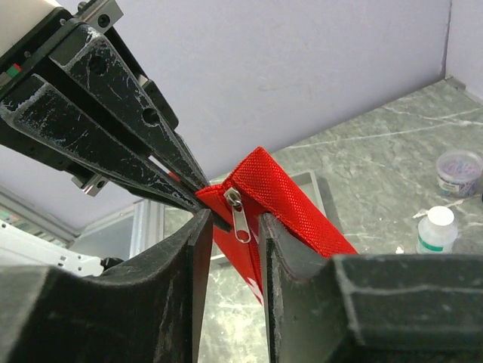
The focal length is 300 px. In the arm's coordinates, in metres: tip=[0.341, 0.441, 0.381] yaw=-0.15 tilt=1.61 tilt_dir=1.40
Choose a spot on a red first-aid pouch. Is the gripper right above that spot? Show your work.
Red first-aid pouch: pixel (259, 188)
Spot straight below the gripper: (242, 215)
Offset right in the image ≈ 0.012 m
Offset up in the image ≈ 0.006 m
Image right, in the arm's axes = (cos(yaw), sin(yaw)) = (cos(-0.15), sin(-0.15)) = (0.989, -0.149)
Image up, in the arm's axes = (-sin(yaw), cos(yaw)) = (0.149, 0.989)
Move = offset right × image right + offset up × image up = 0.012 × (0.989, -0.149) + 0.006 × (0.149, 0.989) = (0.013, 0.004) m
New position = tip + move = (0.341, 0.441) + (0.013, 0.004) = (0.354, 0.445) m
Distance to move = √(0.013² + 0.004²) = 0.014 m
Lined up (within 0.02 m)? 0.014 < 0.02, so yes
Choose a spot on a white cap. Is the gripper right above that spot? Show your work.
White cap: pixel (440, 215)
Spot straight below the gripper: (242, 215)
Offset right in the image ≈ 0.160 m
Offset up in the image ≈ 0.127 m
Image right, in the arm's axes = (cos(yaw), sin(yaw)) = (cos(-0.15), sin(-0.15)) = (0.989, -0.149)
Image up, in the arm's axes = (-sin(yaw), cos(yaw)) = (0.149, 0.989)
Move = offset right × image right + offset up × image up = 0.160 × (0.989, -0.149) + 0.127 × (0.149, 0.989) = (0.177, 0.102) m
New position = tip + move = (0.341, 0.441) + (0.177, 0.102) = (0.518, 0.543) m
Distance to move = √(0.177² + 0.102²) = 0.204 m
Lined up (within 0.02 m)? 0.204 ≥ 0.02, so no
